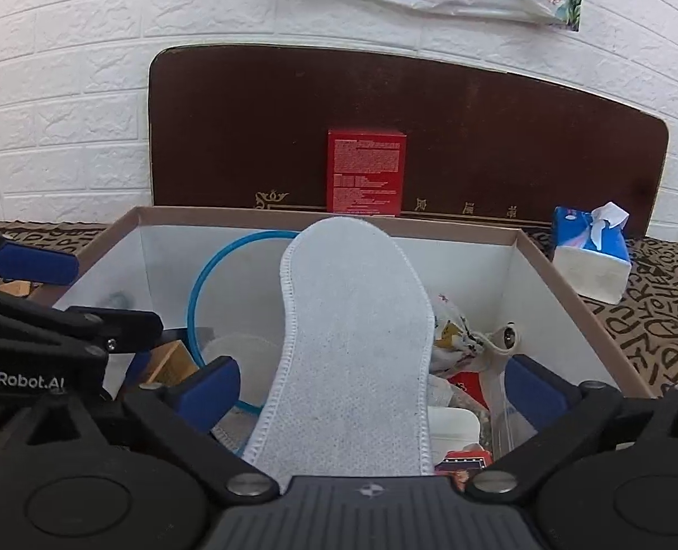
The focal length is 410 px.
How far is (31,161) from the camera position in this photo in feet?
1.696

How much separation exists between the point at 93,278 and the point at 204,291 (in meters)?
0.092

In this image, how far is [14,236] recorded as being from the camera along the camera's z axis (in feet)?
1.598

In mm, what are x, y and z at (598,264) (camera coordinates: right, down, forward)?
(287, -10, 402)

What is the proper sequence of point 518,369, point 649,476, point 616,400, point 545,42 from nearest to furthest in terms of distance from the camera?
point 649,476 < point 616,400 < point 518,369 < point 545,42

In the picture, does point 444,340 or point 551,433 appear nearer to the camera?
point 551,433

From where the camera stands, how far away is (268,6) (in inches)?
18.31

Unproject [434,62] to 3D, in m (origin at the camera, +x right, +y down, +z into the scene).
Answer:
(0.122, -0.283, 0.494)

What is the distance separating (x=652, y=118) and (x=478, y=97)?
0.340 m

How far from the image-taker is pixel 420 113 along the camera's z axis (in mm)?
526

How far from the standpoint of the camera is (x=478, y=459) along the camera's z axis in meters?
0.162

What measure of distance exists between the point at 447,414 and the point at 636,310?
1.227ft

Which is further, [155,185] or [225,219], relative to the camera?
[155,185]

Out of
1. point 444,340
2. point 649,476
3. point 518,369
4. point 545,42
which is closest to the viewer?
point 649,476

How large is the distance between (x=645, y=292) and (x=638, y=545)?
548mm

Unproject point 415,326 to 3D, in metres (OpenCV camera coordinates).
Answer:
(0.026, 0.017, 0.139)

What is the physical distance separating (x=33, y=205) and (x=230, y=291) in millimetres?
503

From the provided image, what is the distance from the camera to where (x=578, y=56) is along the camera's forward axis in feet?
1.684

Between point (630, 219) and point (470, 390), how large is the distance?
1.856ft

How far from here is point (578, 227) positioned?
439mm

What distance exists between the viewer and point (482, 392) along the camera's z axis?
0.282 meters

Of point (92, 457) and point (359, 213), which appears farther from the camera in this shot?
point (359, 213)

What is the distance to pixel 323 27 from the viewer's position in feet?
1.588
